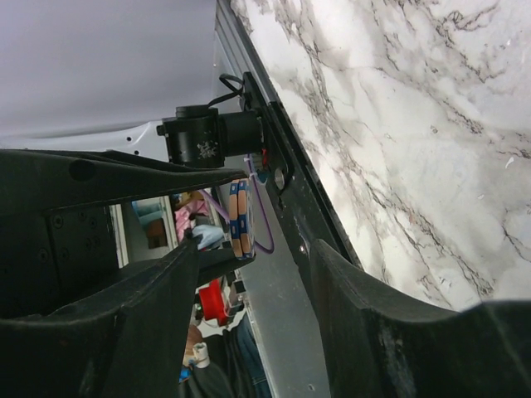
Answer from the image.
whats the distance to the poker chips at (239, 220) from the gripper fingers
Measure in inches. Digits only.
0.5
